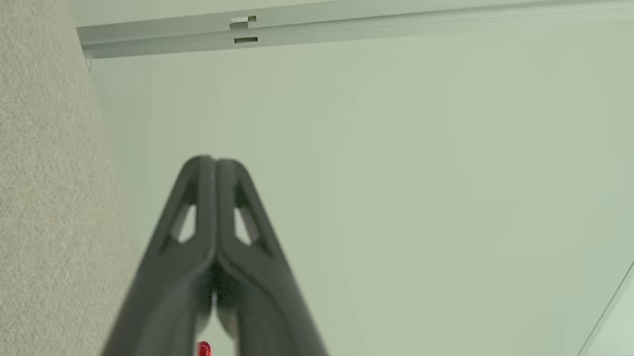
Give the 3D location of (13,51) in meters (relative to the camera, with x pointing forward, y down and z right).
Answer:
(0.265, -0.070, -0.165)

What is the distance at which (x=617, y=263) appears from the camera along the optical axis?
3.955ft

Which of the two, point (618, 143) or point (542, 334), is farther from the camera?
point (542, 334)

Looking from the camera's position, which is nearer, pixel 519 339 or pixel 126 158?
pixel 126 158

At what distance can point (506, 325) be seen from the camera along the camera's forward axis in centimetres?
132.7

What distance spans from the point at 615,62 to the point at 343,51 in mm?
392

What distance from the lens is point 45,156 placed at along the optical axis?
0.30 meters

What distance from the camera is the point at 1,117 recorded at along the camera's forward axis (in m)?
0.25

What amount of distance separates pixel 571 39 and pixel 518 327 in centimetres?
73.8

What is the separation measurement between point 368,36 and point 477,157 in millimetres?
317

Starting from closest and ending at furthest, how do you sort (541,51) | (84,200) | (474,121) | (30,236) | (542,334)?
1. (30,236)
2. (84,200)
3. (541,51)
4. (474,121)
5. (542,334)

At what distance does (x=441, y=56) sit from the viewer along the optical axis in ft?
2.67

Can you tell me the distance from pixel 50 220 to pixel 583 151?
0.90 m

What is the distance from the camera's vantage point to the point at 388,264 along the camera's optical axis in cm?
114.4

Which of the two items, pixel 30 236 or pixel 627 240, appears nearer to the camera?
pixel 30 236

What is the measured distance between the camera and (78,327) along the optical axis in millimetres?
339

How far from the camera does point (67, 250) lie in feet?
1.07

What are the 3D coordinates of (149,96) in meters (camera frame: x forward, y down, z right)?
(0.796, -0.127, -0.256)

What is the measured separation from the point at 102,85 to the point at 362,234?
56.3 cm

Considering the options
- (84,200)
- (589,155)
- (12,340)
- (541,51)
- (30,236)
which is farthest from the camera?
(589,155)

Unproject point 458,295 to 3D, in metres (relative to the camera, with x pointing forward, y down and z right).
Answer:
(1.235, 0.247, 0.294)

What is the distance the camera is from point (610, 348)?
4.623 ft

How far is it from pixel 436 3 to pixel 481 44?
101 mm
